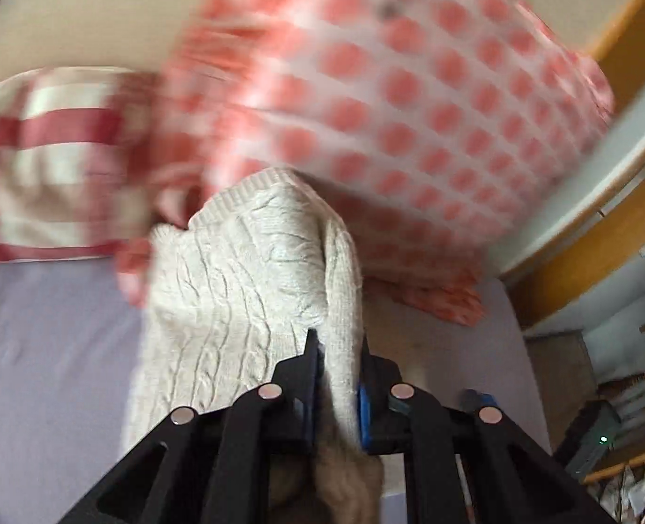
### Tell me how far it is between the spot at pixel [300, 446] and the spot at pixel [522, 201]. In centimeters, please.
Looks like 35.9 cm.

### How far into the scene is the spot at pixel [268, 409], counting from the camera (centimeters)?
Somewhere near 6.9 cm.

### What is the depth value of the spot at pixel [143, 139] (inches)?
I'd estimate 6.8 in.

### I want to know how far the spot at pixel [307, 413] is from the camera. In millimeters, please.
About 70 mm from the camera.

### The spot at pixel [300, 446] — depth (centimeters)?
Estimated at 6.2 cm.

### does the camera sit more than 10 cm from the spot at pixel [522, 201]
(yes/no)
yes

